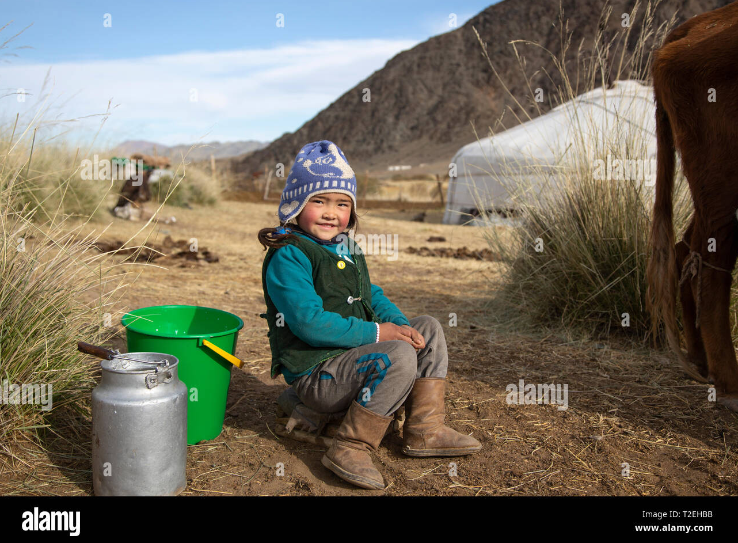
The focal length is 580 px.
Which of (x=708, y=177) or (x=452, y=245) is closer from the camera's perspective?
(x=708, y=177)

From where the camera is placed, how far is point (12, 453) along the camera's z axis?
6.96 ft

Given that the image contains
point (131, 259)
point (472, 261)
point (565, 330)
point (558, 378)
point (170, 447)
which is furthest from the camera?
point (472, 261)

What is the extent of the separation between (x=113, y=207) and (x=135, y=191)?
0.50 m

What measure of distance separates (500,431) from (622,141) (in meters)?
2.45

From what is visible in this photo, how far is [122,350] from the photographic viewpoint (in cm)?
314

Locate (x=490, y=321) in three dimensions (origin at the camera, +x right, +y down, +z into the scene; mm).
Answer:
(935, 387, 4467)

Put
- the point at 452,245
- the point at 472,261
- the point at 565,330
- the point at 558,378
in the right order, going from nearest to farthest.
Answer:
1. the point at 558,378
2. the point at 565,330
3. the point at 472,261
4. the point at 452,245

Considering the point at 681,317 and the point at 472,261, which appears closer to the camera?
the point at 681,317

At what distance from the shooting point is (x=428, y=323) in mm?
2541

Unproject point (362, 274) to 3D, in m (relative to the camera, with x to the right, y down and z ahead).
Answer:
(-0.03, 0.02, 2.56)

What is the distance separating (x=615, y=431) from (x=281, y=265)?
1.70m

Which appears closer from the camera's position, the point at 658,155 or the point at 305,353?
the point at 305,353

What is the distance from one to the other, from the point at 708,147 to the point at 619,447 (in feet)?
4.82

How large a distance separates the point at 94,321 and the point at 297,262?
101 cm

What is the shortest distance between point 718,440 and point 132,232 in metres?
7.60

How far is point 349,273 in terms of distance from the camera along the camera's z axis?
2494 millimetres

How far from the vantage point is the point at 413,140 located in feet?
163

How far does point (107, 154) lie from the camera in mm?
10583

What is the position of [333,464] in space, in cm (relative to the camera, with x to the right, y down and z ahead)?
(-13, 73, 219)

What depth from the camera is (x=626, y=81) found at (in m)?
4.43

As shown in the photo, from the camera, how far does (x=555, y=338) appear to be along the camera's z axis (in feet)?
13.0

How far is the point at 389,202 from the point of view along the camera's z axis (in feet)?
71.5
